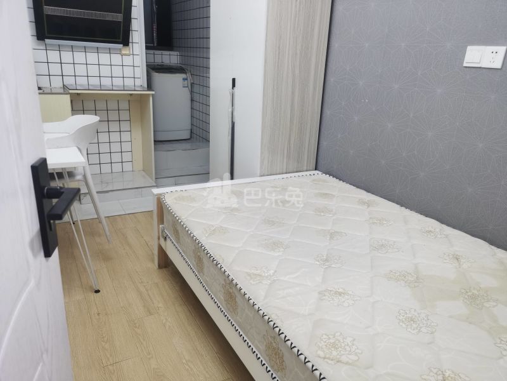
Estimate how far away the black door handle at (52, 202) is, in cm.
75.3
